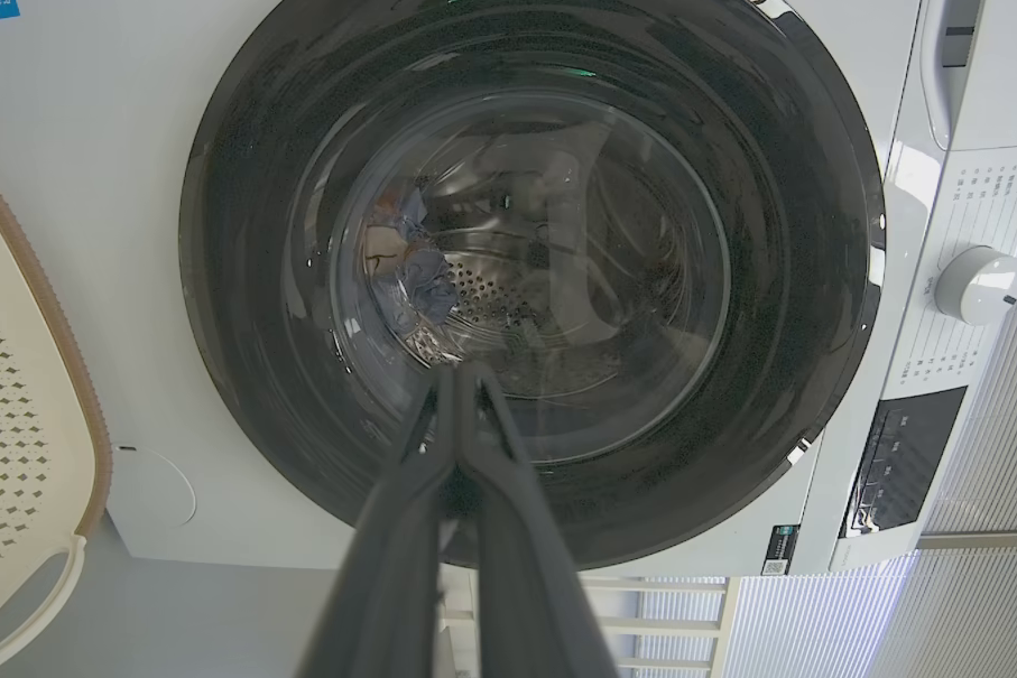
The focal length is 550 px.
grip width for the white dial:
4.7 cm.
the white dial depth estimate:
33.9 cm.
